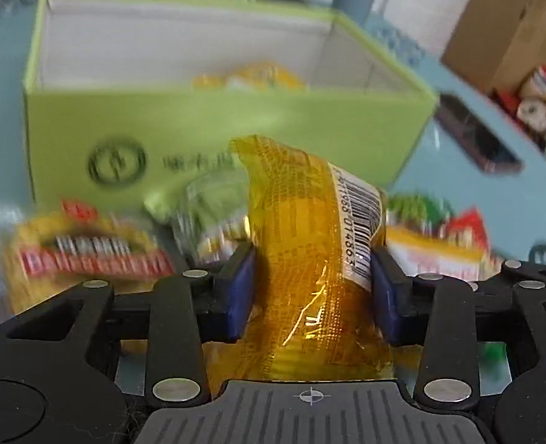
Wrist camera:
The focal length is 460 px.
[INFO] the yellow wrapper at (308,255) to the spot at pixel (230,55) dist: 31.4 cm
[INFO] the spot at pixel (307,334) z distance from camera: 12.4 cm
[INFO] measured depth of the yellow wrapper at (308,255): 14.0 cm
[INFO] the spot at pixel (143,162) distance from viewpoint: 26.1 cm
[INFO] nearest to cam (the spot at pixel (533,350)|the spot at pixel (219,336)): the spot at pixel (533,350)
